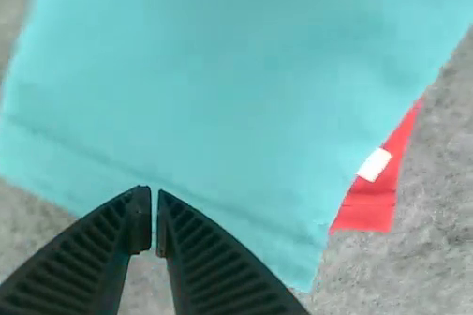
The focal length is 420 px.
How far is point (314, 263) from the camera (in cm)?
16.7
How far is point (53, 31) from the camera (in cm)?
15.8
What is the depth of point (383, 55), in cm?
14.7
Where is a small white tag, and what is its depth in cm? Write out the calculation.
Location: (380, 157)
Opposite edges: (364, 178), (385, 150)
Apparent size = √((385 - 364)² + (178 - 150)²) = 35 px
Physical size ≈ 1.4 cm
Depth = focal length × physical size / apparent size = 420 × 1.4 / 35 = 16.8 cm
